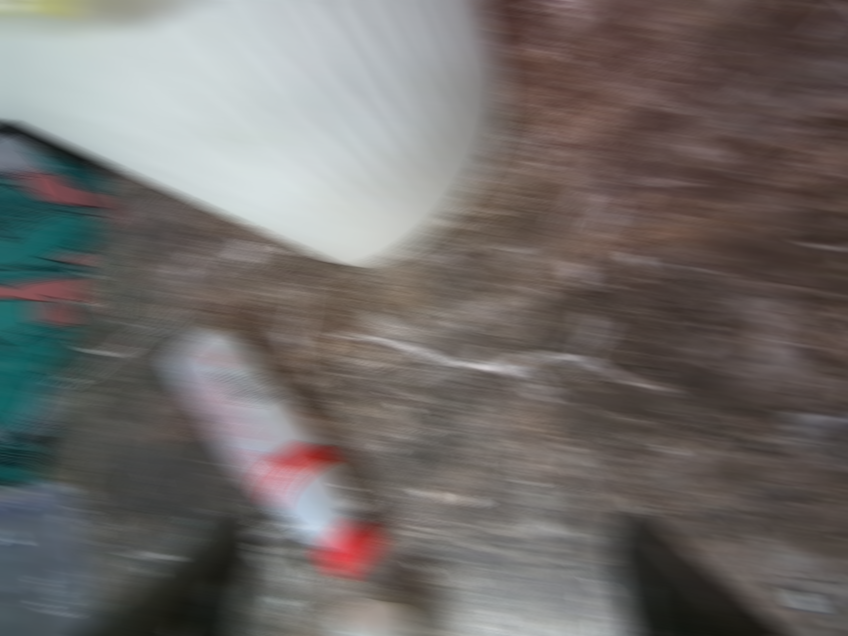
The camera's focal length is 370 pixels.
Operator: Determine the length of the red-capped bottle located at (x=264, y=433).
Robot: Roughly 20.0cm.
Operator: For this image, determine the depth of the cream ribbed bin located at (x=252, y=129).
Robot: Roughly 15.4cm.
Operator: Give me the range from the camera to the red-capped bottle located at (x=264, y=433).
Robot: Roughly 24.3cm.
